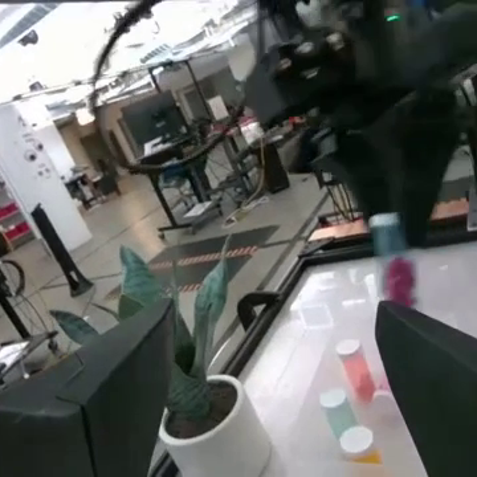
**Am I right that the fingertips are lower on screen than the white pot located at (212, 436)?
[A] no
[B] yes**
A

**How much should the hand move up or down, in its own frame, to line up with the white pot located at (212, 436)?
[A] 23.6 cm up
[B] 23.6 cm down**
B

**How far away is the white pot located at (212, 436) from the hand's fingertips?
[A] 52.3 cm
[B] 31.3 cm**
B

